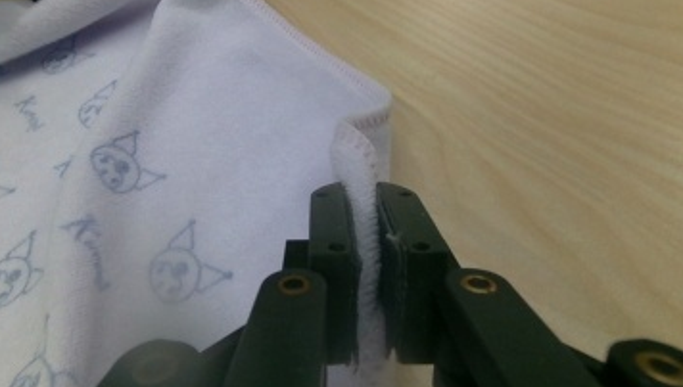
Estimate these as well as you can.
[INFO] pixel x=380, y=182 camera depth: 11 cm
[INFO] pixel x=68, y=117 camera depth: 18 cm
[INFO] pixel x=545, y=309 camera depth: 13 cm
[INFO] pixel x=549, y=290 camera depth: 13 cm
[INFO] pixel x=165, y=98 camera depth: 18 cm
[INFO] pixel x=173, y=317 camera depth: 11 cm
